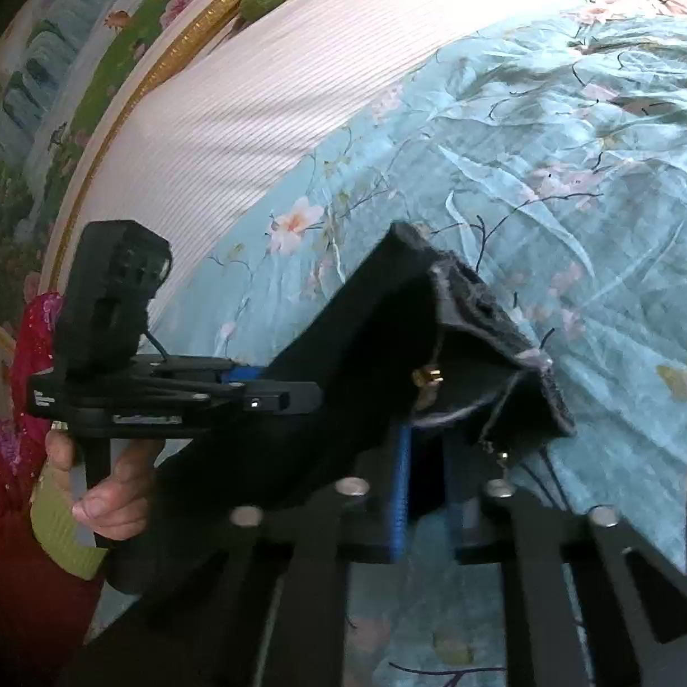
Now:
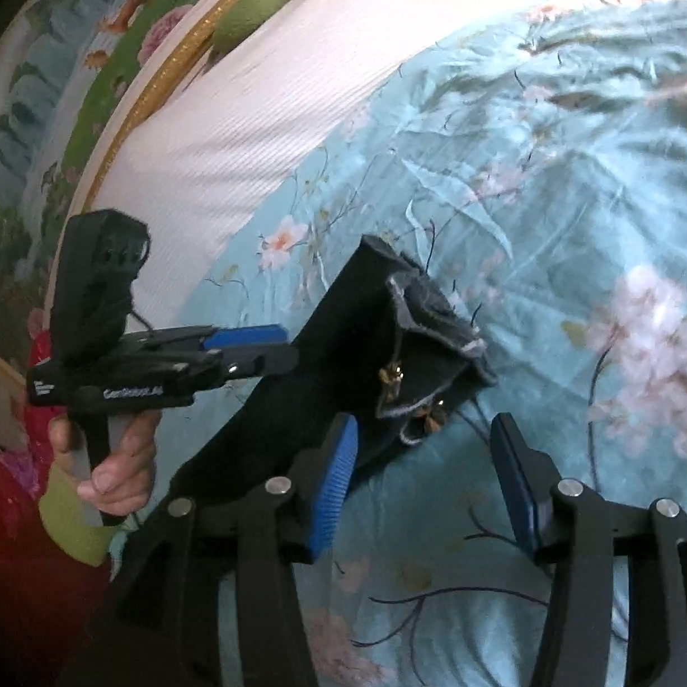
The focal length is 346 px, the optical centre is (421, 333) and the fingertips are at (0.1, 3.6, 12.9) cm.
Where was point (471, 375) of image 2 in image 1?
[538, 411]
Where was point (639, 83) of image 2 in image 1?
out of view
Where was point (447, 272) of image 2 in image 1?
[505, 281]
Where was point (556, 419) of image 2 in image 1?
[650, 485]
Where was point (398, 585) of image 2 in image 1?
[429, 654]
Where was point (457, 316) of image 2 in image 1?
[519, 332]
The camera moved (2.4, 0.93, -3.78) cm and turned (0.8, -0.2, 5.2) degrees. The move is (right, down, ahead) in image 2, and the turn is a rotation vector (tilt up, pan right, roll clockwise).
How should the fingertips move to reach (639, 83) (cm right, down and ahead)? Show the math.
Match in image 1: out of view, so can't triangulate
Estimated depth ≈ 16.0 cm
Right of the camera ≈ 15.7 cm
Down from the camera ≈ -18.1 cm
Offset = (right, down, depth) - fingertips = (15.7, -18.1, 16.0) - (0.1, 3.6, 12.9) = (15.6, -21.7, 3.1) cm
If I closed now, would that point be between the fingertips? no
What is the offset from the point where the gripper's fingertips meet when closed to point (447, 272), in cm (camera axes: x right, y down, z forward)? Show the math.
Match in image 1: (505, 281)
Lens distortion: small
With the camera's turn undone = (505, 281) rotated by (-0.8, 0.2, -5.2) degrees = (501, 278)
Disparity in x = 501 - 447 = 54 px
Pixels from centre = 501 - 421 = 80 px
Depth = (focal length · move right - pixels from centre · move ahead) / disparity = (346 · 2.4 - 80 · (-3.78)) / 54 = (830.4 - (-302.4)) / 54 = 1132.8 / 54 = 21.0 cm
Right of the camera = (x - centre x) · depth / focal length = (447 - 421) · 21.0 / 346 = 1.6 cm
Down from the camera = (y - centre y) · depth / focal length = (272 - 333) · 21.0 / 346 = -3.7 cm
Offset = (right, down, depth) - fingertips = (1.6, -3.7, 21.0) - (0.1, 3.6, 12.9) = (1.5, -7.3, 8.1) cm
If I closed now, would that point be between the fingertips? no
